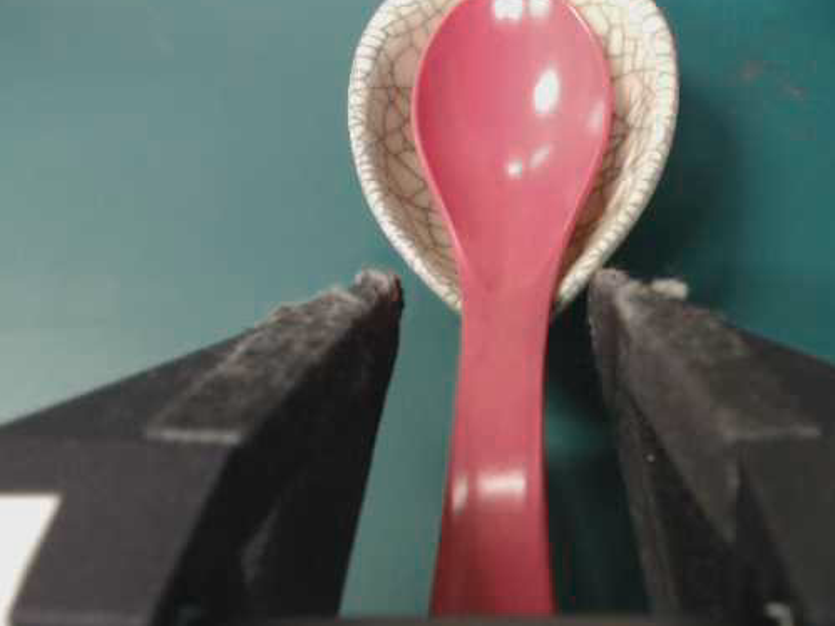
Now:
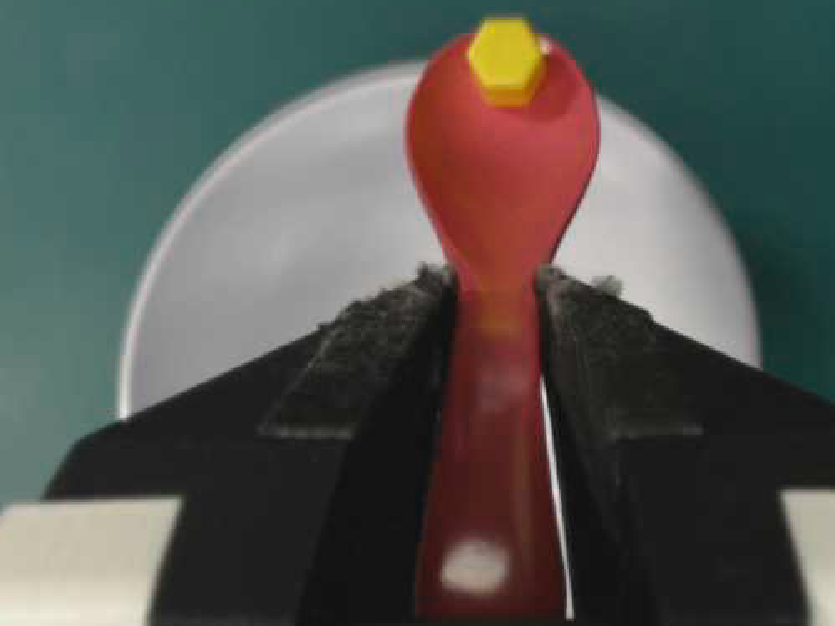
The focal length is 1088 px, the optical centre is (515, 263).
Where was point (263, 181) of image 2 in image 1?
out of view
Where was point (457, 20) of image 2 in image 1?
out of view
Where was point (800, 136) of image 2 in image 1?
out of view
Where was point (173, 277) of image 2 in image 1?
out of view
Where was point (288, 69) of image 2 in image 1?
out of view
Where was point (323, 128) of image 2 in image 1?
out of view
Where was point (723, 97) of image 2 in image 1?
out of view
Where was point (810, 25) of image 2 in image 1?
out of view
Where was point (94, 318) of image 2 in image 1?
out of view
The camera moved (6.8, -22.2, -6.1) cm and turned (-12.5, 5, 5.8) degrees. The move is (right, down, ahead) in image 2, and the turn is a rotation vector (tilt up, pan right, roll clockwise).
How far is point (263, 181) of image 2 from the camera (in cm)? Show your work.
Same point in image 1: out of view, so can't triangulate
Estimated depth ≈ 28.1 cm
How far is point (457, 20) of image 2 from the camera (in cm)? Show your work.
Same point in image 1: out of view, so can't triangulate
Estimated depth ≈ 36.5 cm
